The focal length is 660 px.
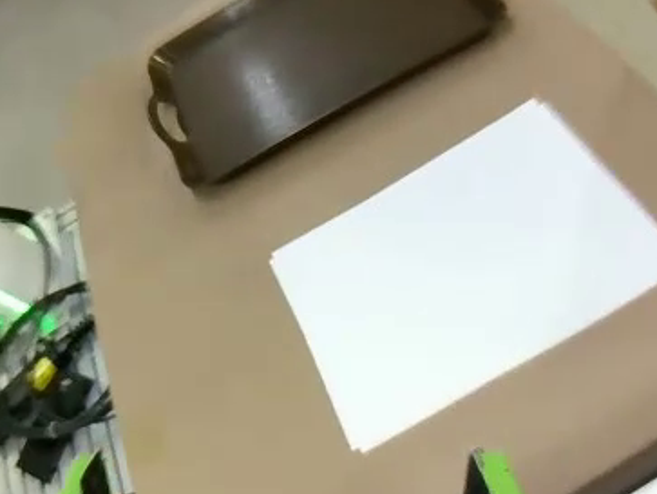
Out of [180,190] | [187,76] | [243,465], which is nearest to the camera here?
[243,465]

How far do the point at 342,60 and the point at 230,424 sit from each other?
0.411 m

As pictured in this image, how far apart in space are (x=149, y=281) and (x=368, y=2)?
16.27 inches

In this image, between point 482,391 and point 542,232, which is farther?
point 542,232

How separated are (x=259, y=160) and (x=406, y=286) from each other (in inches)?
8.90

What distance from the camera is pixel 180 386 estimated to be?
572 millimetres

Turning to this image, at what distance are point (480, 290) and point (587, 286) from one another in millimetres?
87

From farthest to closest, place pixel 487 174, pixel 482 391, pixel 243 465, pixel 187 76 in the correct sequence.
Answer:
pixel 187 76 → pixel 487 174 → pixel 243 465 → pixel 482 391

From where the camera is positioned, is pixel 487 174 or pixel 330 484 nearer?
pixel 330 484

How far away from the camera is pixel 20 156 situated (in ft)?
8.063

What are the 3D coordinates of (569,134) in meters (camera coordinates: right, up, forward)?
(0.219, 0.103, 0.562)

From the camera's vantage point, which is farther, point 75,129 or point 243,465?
point 75,129

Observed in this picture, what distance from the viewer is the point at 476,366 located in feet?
1.598

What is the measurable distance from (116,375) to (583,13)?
177.5 cm

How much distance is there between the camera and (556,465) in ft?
1.399

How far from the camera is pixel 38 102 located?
2.622 metres

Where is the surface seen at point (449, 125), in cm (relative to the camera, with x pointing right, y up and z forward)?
(11.7, 11.7, 61.6)

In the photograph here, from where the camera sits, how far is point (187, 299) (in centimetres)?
62.1

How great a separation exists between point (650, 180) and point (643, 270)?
8.8cm

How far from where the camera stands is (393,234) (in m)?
0.575

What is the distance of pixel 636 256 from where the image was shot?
0.483 m

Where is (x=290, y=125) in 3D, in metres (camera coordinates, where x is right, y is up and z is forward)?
(-0.039, 0.128, 0.683)

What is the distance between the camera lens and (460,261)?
0.538 meters
